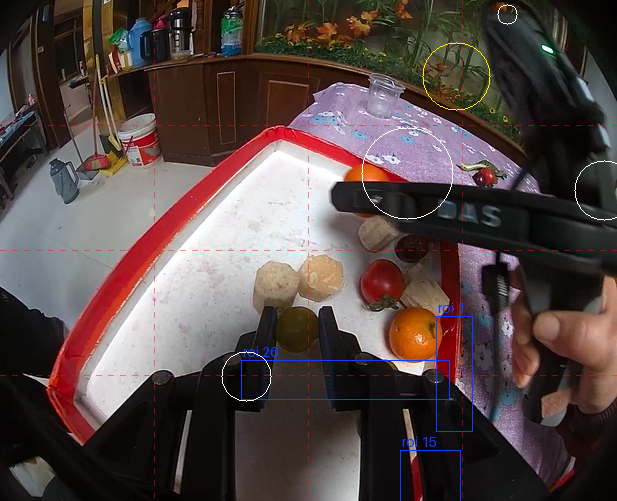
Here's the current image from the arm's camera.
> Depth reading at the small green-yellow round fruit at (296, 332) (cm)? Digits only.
11
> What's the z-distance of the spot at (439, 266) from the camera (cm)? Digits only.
18
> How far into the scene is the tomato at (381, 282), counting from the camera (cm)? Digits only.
14
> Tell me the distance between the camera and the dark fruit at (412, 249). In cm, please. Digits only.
18
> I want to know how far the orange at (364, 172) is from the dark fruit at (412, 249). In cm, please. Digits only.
8
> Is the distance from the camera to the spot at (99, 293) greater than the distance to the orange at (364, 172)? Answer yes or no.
No.
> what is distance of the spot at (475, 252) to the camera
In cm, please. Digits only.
22
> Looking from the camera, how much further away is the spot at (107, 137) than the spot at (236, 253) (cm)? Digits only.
112
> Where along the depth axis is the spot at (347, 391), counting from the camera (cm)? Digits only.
7
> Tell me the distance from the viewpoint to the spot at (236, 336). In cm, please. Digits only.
13
